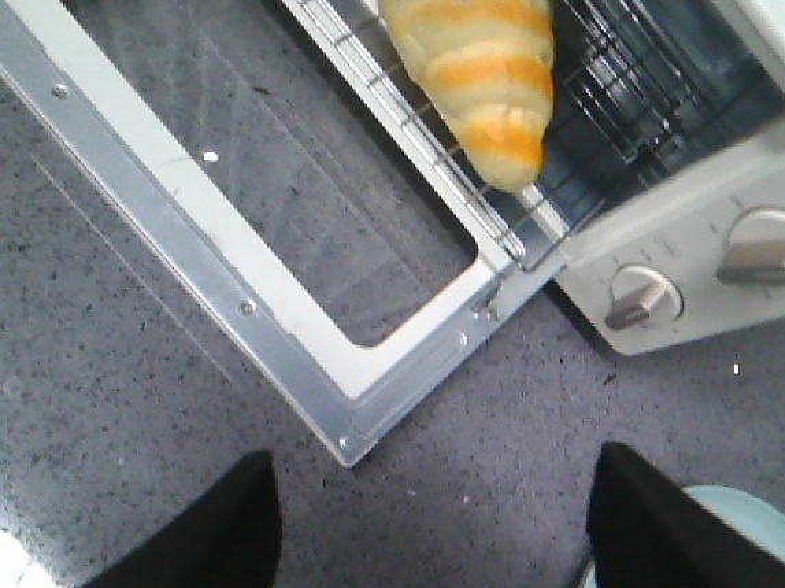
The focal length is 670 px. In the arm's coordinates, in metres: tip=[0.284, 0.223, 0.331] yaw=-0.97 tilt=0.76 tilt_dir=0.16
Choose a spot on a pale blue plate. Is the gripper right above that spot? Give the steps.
Pale blue plate: at (737, 507)
Going straight down, the gripper lands at: (271, 526)
Gap right in the picture ≈ 0.268 m
Gap up in the picture ≈ 0.003 m
Picture right, in the arm's axes = (cos(yaw), sin(yaw)) = (cos(-0.97), sin(-0.97)) = (0.565, -0.825)
Picture up, in the arm's axes = (-sin(yaw), cos(yaw)) = (0.825, 0.565)
Move = gap right × picture right + gap up × picture up = 0.268 × (0.565, -0.825) + 0.003 × (0.825, 0.565) = (0.154, -0.219) m
New position = tip + move = (0.284, 0.223) + (0.154, -0.219) = (0.438, 0.004) m
Length of the move = √(0.154² + (-0.219)²) = 0.268 m
Lined up (within 0.02 m)? 0.268 ≥ 0.02, so no
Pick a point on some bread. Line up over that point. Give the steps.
Bread: at (480, 55)
Going straight down, the gripper lands at: (271, 526)
Gap right in the picture ≈ 0.058 m
Gap up in the picture ≈ 0.181 m
Picture right, in the arm's axes = (cos(yaw), sin(yaw)) = (cos(-0.97), sin(-0.97)) = (0.565, -0.825)
Picture up, in the arm's axes = (-sin(yaw), cos(yaw)) = (0.825, 0.565)
Move = gap right × picture right + gap up × picture up = 0.058 × (0.565, -0.825) + 0.181 × (0.825, 0.565) = (0.182, 0.054) m
New position = tip + move = (0.284, 0.223) + (0.182, 0.054) = (0.466, 0.277) m
Length of the move = √(0.182² + 0.054²) = 0.190 m
Lined up to begin with (within 0.02 m)? 0.190 ≥ 0.02, so no
